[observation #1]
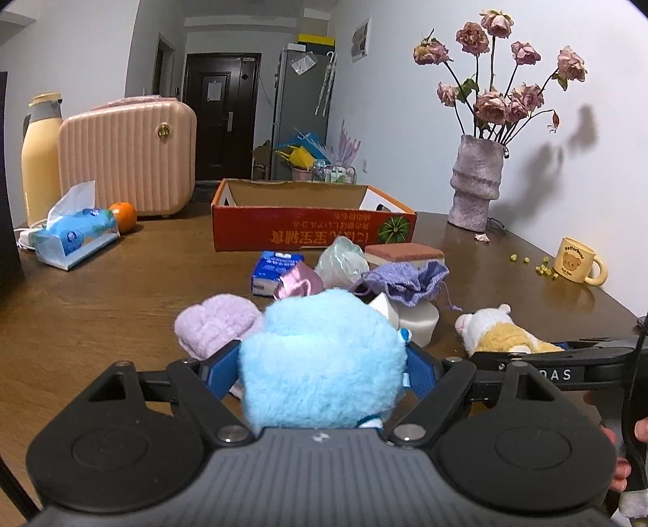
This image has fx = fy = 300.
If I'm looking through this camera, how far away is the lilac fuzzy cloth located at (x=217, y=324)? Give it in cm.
20.5 cm

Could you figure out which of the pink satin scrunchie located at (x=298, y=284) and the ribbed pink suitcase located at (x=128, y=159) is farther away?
The ribbed pink suitcase

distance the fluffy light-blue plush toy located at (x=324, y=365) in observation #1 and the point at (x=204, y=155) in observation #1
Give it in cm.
497.1 cm

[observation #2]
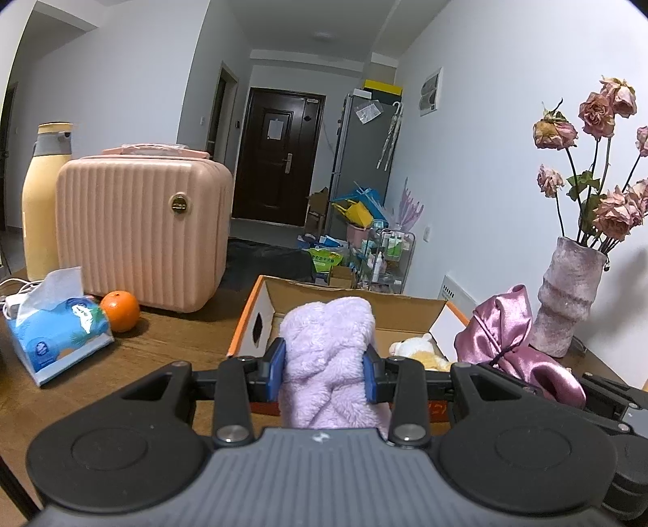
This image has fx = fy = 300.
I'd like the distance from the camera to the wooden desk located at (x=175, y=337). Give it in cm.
38.3 cm

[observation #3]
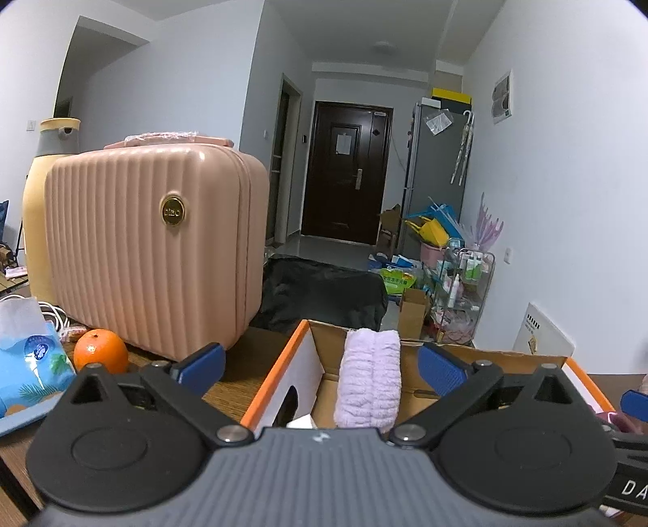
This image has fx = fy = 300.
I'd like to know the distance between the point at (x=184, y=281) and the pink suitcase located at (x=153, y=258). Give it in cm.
4.0 cm

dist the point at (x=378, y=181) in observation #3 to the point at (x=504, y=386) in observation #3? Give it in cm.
451.9 cm

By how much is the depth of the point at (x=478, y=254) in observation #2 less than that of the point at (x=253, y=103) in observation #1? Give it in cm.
288.8 cm

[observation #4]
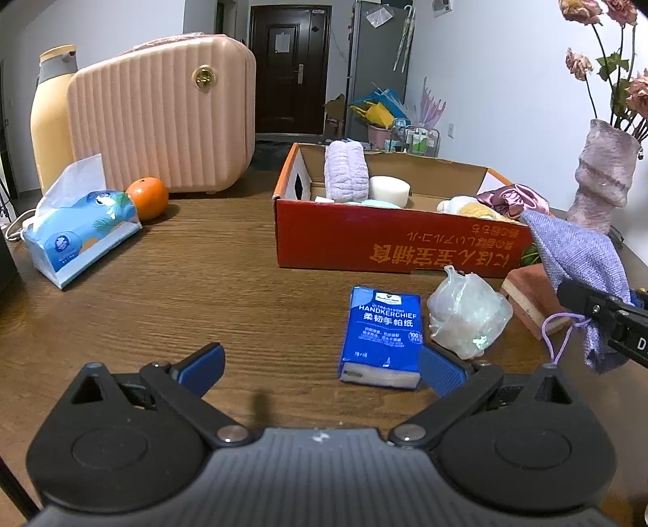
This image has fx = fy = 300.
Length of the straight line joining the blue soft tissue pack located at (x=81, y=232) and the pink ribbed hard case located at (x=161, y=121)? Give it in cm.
19.3 cm

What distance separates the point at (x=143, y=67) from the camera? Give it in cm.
28.4 cm

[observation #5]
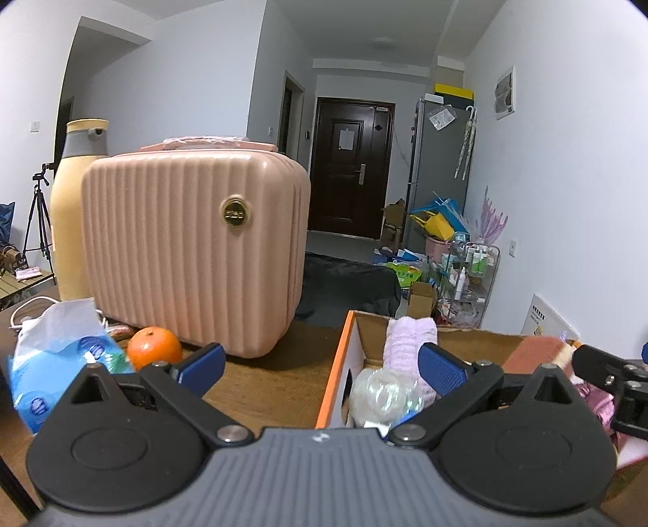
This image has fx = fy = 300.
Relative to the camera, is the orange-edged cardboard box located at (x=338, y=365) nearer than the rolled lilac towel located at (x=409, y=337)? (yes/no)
Yes

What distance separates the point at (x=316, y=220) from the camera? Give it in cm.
473.5 cm

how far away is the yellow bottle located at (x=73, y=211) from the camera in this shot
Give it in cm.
33.6 cm

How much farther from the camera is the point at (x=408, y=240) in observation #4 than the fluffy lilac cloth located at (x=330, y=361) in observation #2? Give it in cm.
13.7 cm

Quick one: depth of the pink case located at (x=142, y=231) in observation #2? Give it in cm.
37.7 cm

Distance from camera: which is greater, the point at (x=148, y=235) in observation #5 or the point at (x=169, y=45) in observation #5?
The point at (x=169, y=45) in observation #5

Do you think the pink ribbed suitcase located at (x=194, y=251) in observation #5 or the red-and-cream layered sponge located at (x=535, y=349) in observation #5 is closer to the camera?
The red-and-cream layered sponge

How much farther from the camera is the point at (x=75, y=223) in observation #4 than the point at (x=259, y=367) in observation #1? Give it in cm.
12.9 cm

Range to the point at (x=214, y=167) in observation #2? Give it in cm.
40.4 cm

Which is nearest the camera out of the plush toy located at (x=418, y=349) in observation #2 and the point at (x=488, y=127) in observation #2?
The plush toy located at (x=418, y=349) in observation #2

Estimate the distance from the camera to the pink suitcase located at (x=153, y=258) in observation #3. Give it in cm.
25.8 cm

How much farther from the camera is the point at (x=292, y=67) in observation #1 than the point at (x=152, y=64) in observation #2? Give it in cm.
60.0 cm

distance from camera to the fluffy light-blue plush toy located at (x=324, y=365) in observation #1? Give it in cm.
10.6 cm

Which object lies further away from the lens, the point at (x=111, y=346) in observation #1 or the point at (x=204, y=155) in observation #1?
The point at (x=204, y=155) in observation #1

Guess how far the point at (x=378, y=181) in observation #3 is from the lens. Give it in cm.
432.0 cm

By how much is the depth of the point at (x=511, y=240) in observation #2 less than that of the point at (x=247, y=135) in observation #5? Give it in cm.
136.3 cm

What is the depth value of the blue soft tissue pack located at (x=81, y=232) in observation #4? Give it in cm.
23.9 cm

